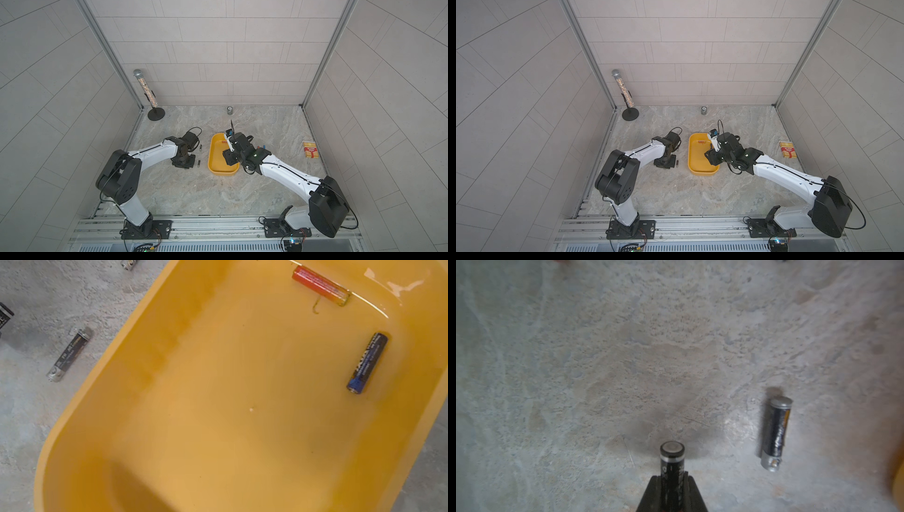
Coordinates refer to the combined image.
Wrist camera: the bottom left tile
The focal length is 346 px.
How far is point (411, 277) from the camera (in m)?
0.214
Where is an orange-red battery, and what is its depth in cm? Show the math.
Location: (322, 285)
Endpoints: (293, 270), (348, 300)
Size in the image = sqrt((348 - 293)**2 + (300 - 270)**2) = 63 px
Real size ~ 4.5 cm
Distance from the camera = focal length * real size / size in the image = 346 * 4.5 / 63 = 24.7 cm
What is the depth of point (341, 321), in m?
0.257
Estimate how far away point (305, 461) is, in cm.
23.5
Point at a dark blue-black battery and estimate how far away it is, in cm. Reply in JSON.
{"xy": [368, 362], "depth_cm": 23.8}
